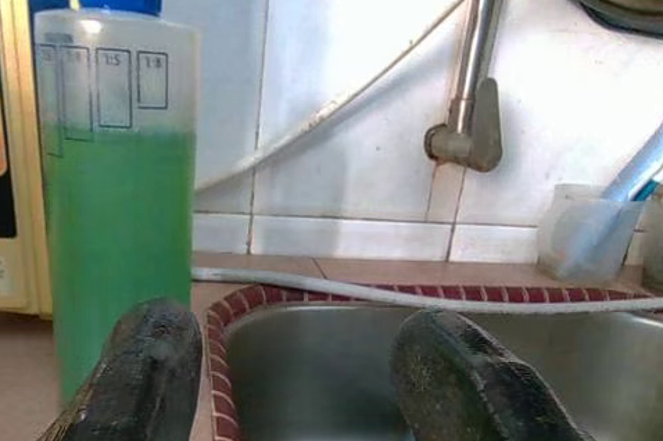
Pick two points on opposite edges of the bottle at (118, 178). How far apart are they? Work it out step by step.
Real span ≈ 5.4 cm
Endpoints: (47, 182), (193, 175)
Span in the image = √((193 − 47)² + (182 − 175)²) = 146 px
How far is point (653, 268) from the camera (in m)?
0.47
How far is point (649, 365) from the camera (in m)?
0.46
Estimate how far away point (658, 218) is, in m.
0.46
